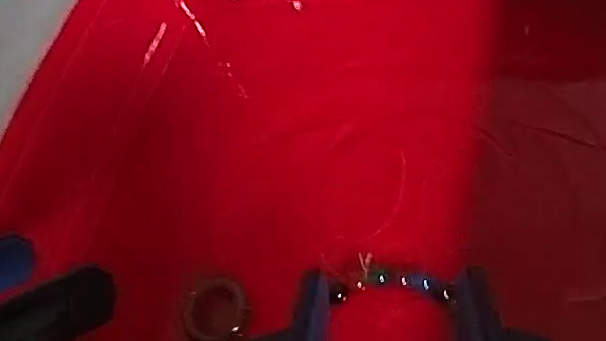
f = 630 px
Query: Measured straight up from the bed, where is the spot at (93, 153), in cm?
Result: 1.8 cm
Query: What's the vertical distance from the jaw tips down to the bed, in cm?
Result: 7.1 cm
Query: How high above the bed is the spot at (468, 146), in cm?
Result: 0.0 cm
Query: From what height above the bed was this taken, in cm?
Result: 19.3 cm
